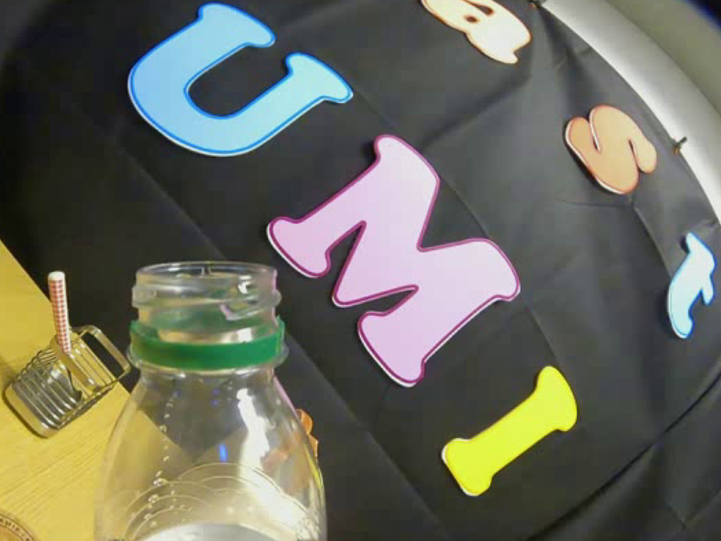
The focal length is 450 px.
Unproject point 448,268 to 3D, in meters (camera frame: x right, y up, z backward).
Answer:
(0.142, 0.008, -0.721)

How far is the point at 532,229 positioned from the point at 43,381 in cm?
77.7

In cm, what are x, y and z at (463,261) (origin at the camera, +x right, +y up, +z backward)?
(17.0, 2.2, -72.9)

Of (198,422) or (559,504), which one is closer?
(198,422)

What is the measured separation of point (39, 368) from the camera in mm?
327

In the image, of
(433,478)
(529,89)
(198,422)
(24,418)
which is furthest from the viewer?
(529,89)

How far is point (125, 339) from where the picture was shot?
607mm

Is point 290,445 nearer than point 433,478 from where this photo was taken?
Yes

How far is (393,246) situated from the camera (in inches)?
27.54

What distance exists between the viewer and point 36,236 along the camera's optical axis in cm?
58.6

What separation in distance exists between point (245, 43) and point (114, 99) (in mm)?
245

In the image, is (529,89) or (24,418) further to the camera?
(529,89)

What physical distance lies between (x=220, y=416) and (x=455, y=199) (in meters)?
0.70

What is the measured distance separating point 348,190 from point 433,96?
275mm

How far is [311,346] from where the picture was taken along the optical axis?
2.179ft

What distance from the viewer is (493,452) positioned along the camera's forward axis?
74.0 cm

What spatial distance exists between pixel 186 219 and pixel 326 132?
269 mm

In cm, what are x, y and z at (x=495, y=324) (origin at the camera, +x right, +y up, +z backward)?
(23.2, -9.2, -74.2)

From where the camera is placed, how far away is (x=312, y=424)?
0.66 meters

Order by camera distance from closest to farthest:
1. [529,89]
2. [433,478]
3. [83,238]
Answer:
1. [83,238]
2. [433,478]
3. [529,89]

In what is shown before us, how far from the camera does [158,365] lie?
0.08m

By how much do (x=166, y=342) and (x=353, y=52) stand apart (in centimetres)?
78.8

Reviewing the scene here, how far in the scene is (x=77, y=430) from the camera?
1.243 ft
